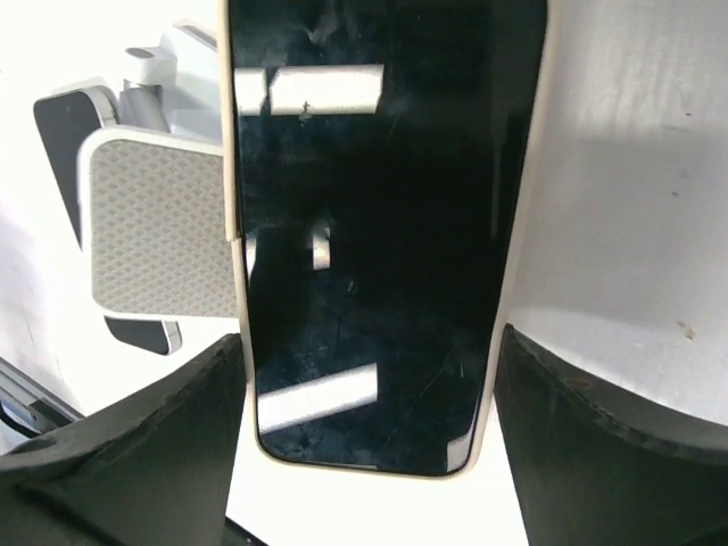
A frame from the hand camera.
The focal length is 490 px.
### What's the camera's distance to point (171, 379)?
About 10.2 centimetres

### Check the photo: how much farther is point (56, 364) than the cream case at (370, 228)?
About 29.3 centimetres

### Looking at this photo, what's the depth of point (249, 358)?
About 13.6 centimetres

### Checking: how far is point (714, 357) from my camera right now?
About 12.6 centimetres

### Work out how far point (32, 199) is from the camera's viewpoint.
About 33.6 centimetres

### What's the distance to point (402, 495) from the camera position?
About 21.4 centimetres

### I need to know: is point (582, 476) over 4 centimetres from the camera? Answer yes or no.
Yes

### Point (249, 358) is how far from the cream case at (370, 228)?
About 5.0 centimetres

